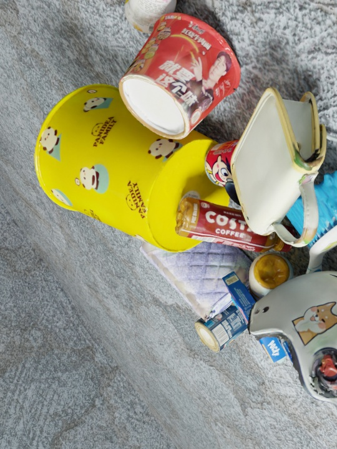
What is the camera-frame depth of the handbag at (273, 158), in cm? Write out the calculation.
Edge pixels: (308, 92), (290, 245)
True span parallel to the image plane ~ 18.1 cm
Apparent span = sqrt((308 - 290)**2 + (245 - 92)**2) = 154 px
Focal length ~ 570 px
Depth = focal length * true span / apparent span = 570 * 18.1 / 154 = 67.0 cm
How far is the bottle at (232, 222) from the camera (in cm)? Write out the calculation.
Edge pixels: (176, 217), (291, 247)
True span parallel to the image plane ~ 17.5 cm
Apparent span = sqrt((291 - 176)**2 + (247 - 217)**2) = 119 px
Depth = focal length * true span / apparent span = 570 * 17.5 / 119 = 83.8 cm
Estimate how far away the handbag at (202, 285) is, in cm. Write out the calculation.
Edge pixels: (149, 261), (250, 261)
True span parallel to the image plane ~ 18.5 cm
Apparent span = 250 - 149 = 101 px
Depth = focal length * true span / apparent span = 570 * 18.5 / 101 = 104.4 cm
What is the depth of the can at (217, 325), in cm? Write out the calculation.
Edge pixels: (200, 340), (242, 315)
True span parallel to the image plane ~ 9.7 cm
Apparent span = sqrt((242 - 200)**2 + (340 - 315)**2) = 49 px
Depth = focal length * true span / apparent span = 570 * 9.7 / 49 = 112.8 cm
